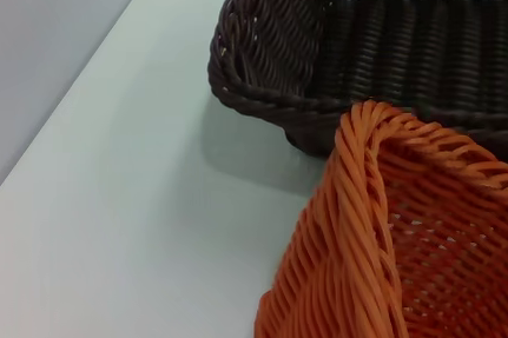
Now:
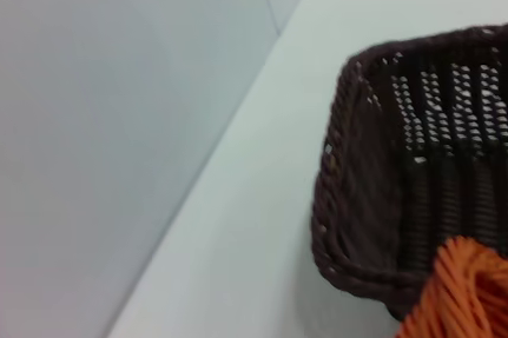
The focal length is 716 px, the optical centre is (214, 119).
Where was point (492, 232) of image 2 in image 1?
[404, 70]
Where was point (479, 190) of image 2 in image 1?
[401, 30]
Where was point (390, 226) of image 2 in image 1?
[308, 60]
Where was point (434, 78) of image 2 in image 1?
out of view
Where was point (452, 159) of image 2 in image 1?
out of view
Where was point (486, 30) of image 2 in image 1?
out of view
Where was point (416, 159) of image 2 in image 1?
out of view
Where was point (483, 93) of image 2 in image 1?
out of view
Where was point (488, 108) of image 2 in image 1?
out of view
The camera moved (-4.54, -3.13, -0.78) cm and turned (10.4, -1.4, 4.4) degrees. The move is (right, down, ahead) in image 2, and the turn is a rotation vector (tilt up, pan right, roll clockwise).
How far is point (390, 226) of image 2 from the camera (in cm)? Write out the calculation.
Match in image 1: (308, 60)
Lens distortion: small
Corrected for the turn = (308, 60) rotated by (-10.4, 1.4, -4.4) degrees = (326, 182)
Shift in x = 326 - 390 = -64 px
Pixels from centre = 326 - 214 = 112 px
Depth = (focal length * move right - pixels from centre * move ahead) / shift = (716 * (-4.54) - 112 * (-0.78)) / (-64) = (-3250.64 - (-87.36)) / (-64) = -3163.28 / (-64) = 49.4 cm
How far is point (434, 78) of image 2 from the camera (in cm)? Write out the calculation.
Match in image 1: out of view, so can't triangulate
Depth ≈ 52.0 cm
